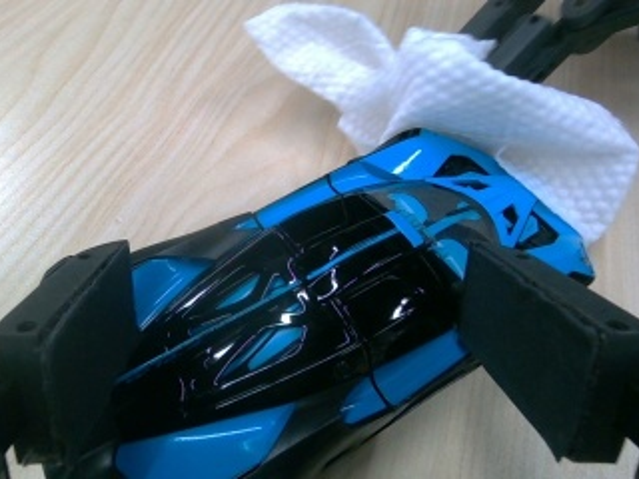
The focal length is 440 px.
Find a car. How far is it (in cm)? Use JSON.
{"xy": [298, 344], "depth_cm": 8.3}
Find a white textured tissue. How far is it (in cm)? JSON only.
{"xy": [428, 84], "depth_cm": 12.4}
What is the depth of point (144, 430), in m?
0.079
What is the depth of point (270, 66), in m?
0.197
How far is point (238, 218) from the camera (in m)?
0.106
